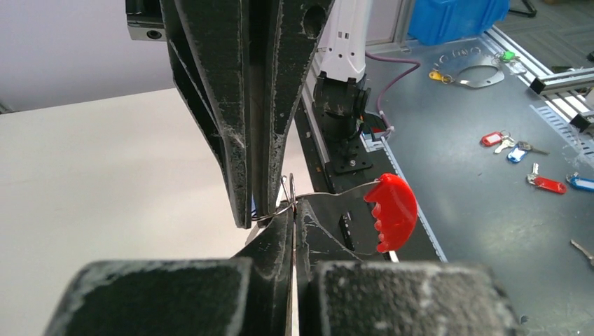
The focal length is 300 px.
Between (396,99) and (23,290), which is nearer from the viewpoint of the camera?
(23,290)

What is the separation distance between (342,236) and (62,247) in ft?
1.50

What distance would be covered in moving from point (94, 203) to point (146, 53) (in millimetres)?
382

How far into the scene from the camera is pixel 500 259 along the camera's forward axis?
43.9 centimetres

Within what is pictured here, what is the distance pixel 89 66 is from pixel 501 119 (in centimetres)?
93.0

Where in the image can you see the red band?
[392, 211]

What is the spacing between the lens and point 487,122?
60.8 centimetres

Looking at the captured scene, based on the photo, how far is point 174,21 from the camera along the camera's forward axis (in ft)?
0.35

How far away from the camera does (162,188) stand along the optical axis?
547mm

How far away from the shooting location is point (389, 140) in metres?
0.59

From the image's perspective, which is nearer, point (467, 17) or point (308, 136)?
point (308, 136)

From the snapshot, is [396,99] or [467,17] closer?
[396,99]

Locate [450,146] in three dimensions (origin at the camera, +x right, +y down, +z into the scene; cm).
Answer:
(29.0, -4.3, 57.2)

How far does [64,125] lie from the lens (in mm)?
659

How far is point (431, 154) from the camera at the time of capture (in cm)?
56.3

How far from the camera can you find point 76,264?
18.33 inches

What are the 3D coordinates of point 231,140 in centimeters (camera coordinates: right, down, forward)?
(-2.2, -1.0, 10.0)

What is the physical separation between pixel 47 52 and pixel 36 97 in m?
0.14
